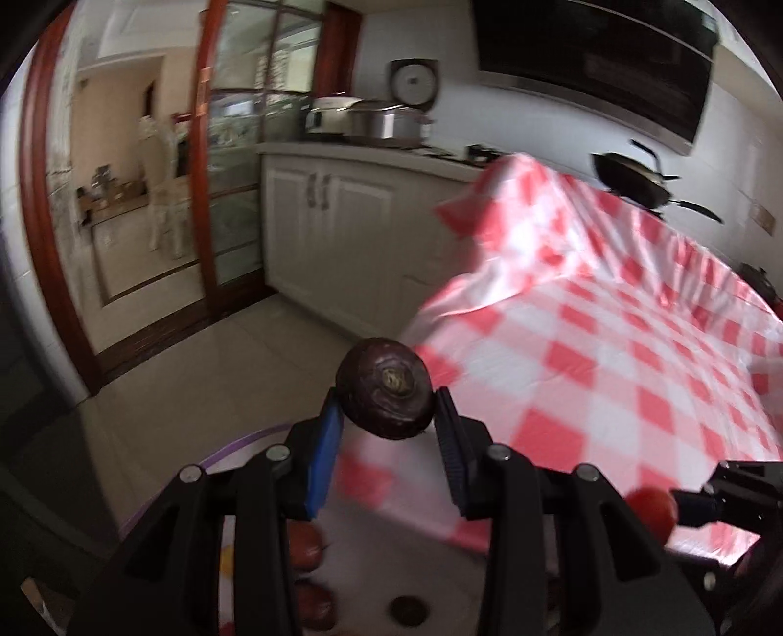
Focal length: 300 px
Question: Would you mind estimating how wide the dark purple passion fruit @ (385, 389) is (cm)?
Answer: 4.0

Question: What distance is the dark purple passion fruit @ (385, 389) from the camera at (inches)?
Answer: 4.2

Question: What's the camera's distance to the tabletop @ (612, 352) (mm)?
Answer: 277

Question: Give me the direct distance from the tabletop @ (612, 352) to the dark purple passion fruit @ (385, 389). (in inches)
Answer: 12.1

